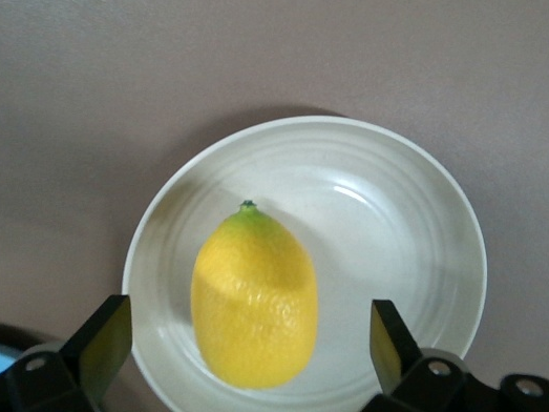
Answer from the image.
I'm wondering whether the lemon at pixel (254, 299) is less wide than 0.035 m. no
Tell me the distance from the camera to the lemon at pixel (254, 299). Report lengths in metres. 0.177
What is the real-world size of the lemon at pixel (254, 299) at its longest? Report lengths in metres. 0.084
